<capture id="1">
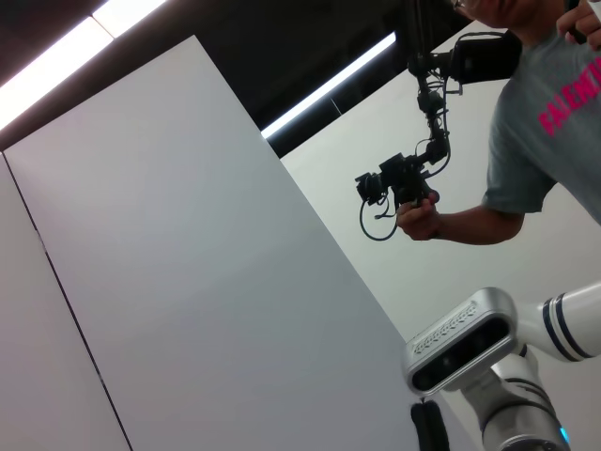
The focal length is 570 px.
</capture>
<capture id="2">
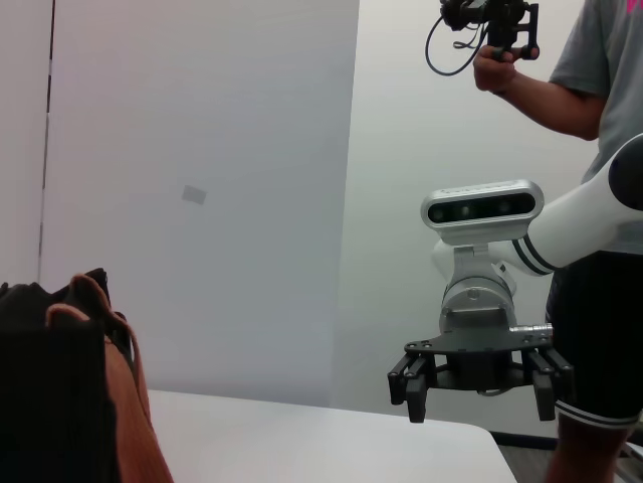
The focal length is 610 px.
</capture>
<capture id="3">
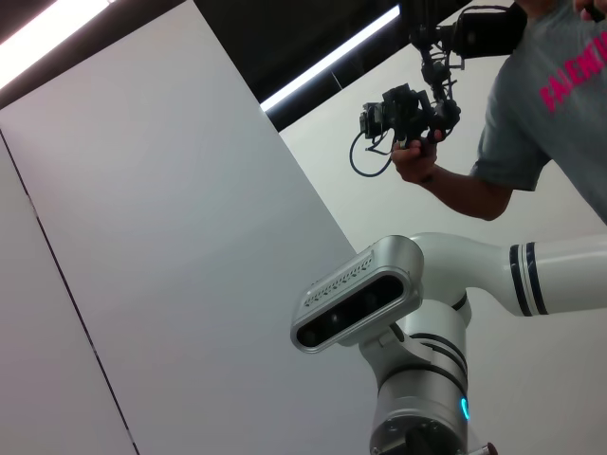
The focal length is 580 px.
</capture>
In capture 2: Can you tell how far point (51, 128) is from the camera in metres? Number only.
0.8
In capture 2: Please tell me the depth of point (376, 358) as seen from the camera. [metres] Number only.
2.2
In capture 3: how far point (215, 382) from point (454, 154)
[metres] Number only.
1.8
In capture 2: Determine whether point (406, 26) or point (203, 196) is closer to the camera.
point (203, 196)
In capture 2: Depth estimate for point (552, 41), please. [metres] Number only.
2.1
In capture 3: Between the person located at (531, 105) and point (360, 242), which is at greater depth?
point (360, 242)
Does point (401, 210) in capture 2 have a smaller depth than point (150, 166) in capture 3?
Nope
